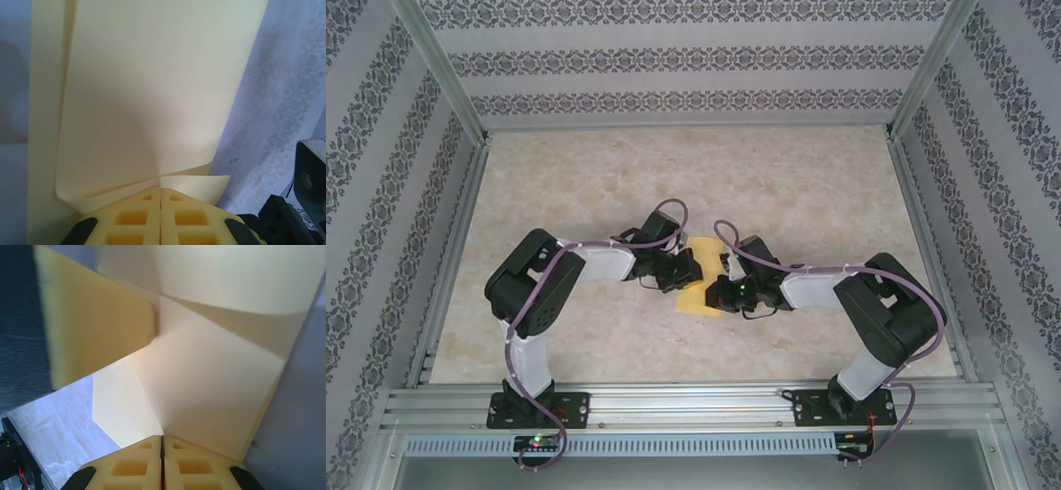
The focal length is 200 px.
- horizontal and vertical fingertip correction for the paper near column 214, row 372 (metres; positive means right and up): 0.017, 0.041
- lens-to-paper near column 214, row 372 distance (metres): 0.069
